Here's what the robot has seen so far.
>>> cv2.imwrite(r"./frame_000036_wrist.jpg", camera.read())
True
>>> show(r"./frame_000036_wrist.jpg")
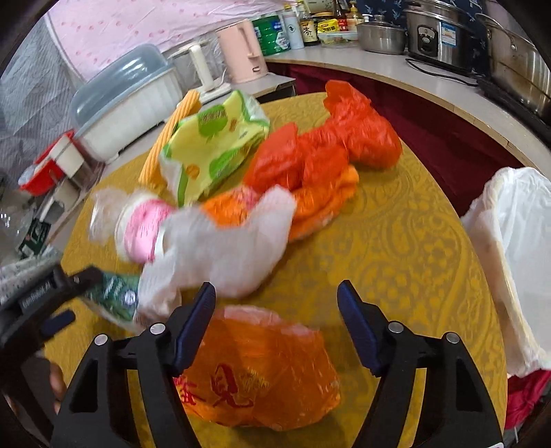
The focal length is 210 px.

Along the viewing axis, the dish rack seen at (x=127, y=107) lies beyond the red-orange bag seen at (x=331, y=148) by 11 in.
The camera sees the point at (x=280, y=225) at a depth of 6 in.
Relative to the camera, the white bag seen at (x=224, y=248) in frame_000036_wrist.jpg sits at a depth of 5 in.
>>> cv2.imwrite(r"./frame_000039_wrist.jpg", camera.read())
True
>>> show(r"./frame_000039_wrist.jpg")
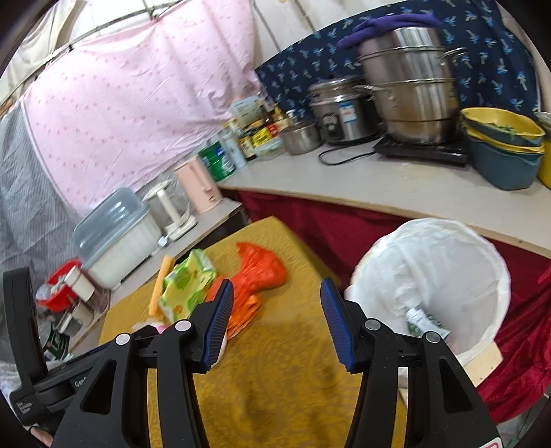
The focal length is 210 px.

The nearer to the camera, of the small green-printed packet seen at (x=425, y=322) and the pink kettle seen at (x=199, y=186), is the small green-printed packet.
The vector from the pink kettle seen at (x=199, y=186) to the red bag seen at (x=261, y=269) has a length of 26 in.
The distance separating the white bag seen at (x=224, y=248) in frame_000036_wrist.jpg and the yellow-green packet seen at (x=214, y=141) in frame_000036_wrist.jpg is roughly 6 in.
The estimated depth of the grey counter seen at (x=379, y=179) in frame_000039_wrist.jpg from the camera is 18 in.
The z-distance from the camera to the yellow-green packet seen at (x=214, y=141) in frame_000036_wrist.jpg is 9 in.
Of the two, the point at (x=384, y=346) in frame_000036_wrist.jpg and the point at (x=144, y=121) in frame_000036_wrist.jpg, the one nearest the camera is the point at (x=384, y=346) in frame_000036_wrist.jpg.
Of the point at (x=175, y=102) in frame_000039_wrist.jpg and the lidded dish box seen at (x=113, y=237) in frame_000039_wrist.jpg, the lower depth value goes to the lidded dish box seen at (x=113, y=237) in frame_000039_wrist.jpg.
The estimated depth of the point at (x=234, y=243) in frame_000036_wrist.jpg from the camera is 5 in.
